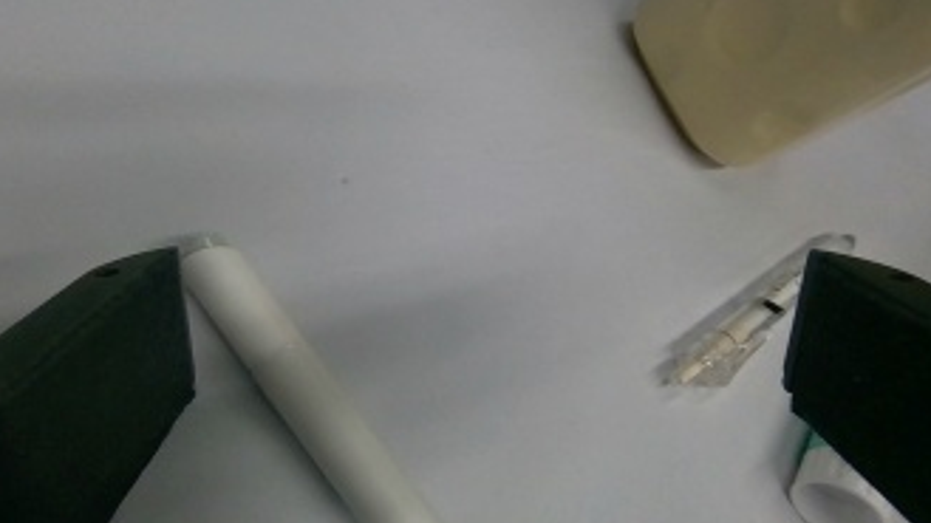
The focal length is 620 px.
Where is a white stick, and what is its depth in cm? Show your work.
Pixel: (315, 400)
Edges: (291, 431), (343, 392)
Span in the image = √((343 − 291)² + (431 − 392)²) = 65 px
True span ≈ 1.3 cm
Depth = focal length × true span / span in the image = 620 × 1.3 / 65 = 12.4 cm
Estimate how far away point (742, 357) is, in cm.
21.2
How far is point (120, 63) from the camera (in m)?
0.147
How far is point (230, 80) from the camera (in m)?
0.160
